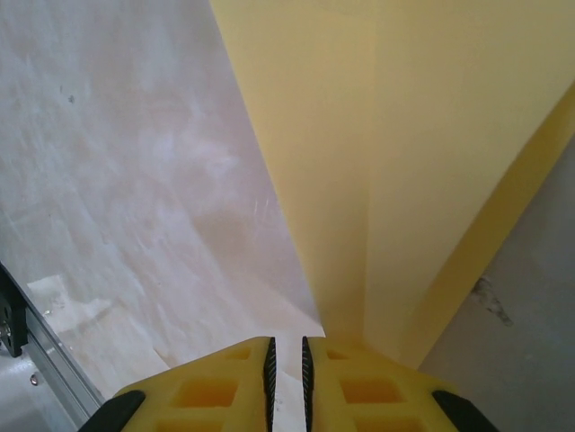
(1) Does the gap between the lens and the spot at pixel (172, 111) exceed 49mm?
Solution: yes
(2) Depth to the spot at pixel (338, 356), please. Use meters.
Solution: about 0.08m
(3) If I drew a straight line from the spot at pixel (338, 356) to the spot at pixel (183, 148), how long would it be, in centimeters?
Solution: about 8cm
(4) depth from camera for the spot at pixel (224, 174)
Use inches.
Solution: about 4in
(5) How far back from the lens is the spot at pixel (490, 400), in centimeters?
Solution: about 8cm
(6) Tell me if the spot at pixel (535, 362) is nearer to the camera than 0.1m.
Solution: yes
